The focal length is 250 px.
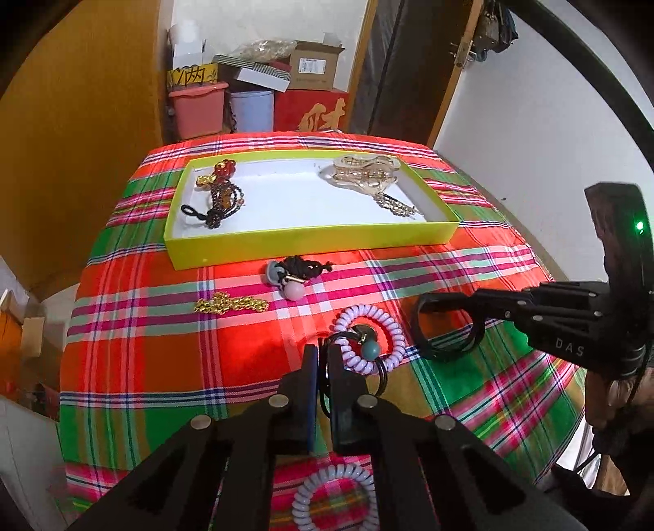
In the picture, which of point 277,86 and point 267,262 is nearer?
point 267,262

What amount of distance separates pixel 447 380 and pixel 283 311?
0.430 ft

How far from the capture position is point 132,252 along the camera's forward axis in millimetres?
182

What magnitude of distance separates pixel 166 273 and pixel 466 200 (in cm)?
41.5

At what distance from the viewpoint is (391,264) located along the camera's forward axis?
0.729 feet

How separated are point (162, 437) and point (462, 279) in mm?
281

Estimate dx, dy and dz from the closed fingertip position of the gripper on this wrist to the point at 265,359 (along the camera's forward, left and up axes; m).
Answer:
(0.022, 0.037, -0.012)

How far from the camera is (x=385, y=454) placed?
0.166 ft

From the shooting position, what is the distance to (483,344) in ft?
0.60

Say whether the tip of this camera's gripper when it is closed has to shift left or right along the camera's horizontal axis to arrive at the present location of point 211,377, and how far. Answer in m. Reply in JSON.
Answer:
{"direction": "left", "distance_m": 0.070}

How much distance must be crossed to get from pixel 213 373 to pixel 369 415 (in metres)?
0.11

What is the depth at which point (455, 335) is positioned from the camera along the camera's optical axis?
18.4 cm

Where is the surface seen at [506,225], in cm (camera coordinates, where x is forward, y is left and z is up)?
(32.7, -30.1, 9.9)

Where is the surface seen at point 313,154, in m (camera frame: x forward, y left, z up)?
(0.284, 0.013, 0.163)

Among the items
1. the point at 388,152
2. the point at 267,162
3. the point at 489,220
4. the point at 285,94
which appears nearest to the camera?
the point at 267,162

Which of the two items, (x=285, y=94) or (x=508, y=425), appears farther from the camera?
(x=285, y=94)

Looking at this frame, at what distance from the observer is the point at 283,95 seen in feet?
2.79

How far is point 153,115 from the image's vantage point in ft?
1.43

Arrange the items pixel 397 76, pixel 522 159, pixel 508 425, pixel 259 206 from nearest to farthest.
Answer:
pixel 508 425 < pixel 259 206 < pixel 522 159 < pixel 397 76

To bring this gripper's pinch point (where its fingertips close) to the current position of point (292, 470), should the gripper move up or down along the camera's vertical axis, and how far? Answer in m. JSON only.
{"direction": "down", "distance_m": 0.069}

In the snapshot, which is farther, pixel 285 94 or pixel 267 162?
pixel 285 94

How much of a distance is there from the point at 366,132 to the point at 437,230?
1872 millimetres

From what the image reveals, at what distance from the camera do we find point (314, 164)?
0.29 m

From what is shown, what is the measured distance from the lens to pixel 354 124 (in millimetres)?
1600

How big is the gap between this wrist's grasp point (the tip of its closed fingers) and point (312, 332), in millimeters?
40

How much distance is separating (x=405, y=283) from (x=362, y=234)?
0.183ft

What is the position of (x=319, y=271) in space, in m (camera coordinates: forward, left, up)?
(0.188, 0.004, 0.011)
